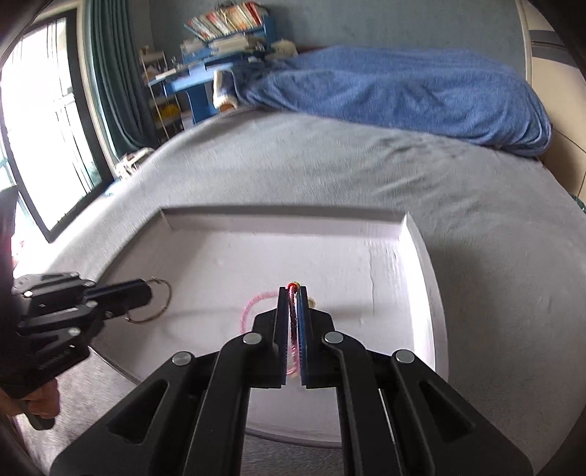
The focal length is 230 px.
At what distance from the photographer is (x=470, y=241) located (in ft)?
0.67

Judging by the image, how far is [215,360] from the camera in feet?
0.23

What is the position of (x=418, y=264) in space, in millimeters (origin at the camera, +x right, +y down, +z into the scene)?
(102, 19, 157)

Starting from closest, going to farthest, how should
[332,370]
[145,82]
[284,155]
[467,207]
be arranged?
1. [332,370]
2. [467,207]
3. [284,155]
4. [145,82]

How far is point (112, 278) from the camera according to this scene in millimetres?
184

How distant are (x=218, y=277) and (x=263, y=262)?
46mm

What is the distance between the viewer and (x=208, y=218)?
0.815 ft

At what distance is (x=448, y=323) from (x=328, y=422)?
121 millimetres

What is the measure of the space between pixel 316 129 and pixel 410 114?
0.34 meters

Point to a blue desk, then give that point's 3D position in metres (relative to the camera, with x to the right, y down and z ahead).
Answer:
(205,80), at (-0.536, -1.014, 1.092)

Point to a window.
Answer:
(40, 128)

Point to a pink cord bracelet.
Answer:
(253, 307)

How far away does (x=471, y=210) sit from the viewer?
24.8 centimetres

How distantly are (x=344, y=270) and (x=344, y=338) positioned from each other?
4.71 inches

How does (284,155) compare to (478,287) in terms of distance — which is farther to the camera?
(284,155)

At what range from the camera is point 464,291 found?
16.0cm

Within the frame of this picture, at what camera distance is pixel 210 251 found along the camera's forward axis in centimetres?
23.4

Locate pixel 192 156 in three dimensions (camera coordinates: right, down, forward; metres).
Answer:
(-0.238, -0.204, 0.486)

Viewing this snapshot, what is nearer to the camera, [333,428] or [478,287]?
[333,428]

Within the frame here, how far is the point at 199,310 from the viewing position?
180 millimetres
